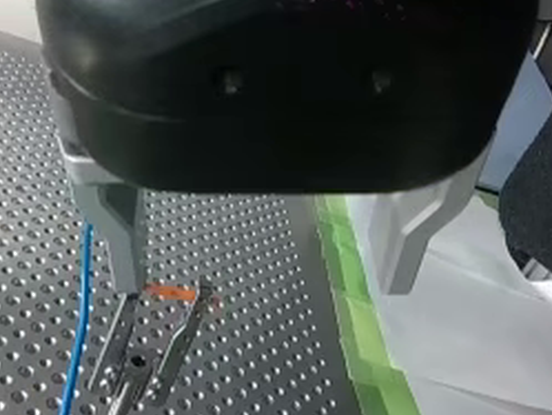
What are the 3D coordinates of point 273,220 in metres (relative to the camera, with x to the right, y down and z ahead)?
(-0.002, 0.013, 0.672)

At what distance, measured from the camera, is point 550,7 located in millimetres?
1279

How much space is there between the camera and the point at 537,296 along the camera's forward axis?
32.69 inches

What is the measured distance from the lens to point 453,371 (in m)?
0.57

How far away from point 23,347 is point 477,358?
15.81 inches

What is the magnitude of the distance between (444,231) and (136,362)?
2.102ft

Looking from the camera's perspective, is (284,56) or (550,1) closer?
(284,56)

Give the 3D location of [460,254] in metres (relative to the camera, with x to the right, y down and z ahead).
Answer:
(0.216, 0.056, 0.821)

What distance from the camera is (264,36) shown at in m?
0.08

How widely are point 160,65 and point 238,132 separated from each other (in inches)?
0.53

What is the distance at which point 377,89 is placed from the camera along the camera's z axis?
0.08m

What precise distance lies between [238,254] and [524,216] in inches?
18.55

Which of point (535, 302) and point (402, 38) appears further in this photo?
point (535, 302)

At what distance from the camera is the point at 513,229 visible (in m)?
0.92

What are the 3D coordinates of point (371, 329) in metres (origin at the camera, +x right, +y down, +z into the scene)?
(0.080, 0.103, 0.576)

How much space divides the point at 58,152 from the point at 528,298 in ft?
1.81

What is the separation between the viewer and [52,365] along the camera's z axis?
0.40 m

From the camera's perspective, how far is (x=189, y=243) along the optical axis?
0.58 m

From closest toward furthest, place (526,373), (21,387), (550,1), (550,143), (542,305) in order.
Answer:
(21,387)
(526,373)
(542,305)
(550,143)
(550,1)

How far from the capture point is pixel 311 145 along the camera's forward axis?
3.52 inches

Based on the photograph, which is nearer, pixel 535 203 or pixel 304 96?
pixel 304 96

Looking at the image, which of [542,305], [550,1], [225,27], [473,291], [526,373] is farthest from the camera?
[550,1]

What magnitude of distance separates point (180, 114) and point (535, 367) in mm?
642
